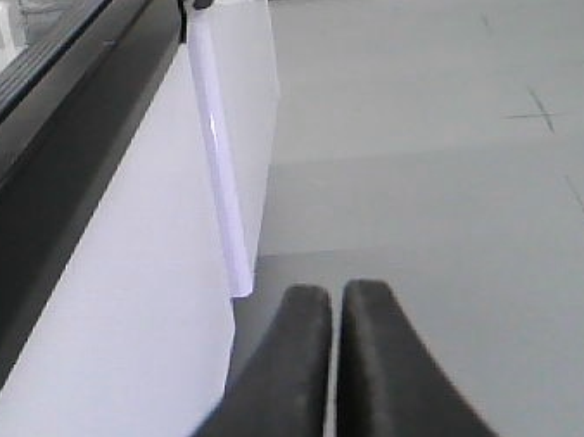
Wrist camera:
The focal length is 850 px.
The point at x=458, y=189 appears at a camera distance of seven feet.
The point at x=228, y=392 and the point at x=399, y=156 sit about seven feet from each other.
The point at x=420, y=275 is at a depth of six feet.
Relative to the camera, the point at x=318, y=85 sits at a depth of nine feet.
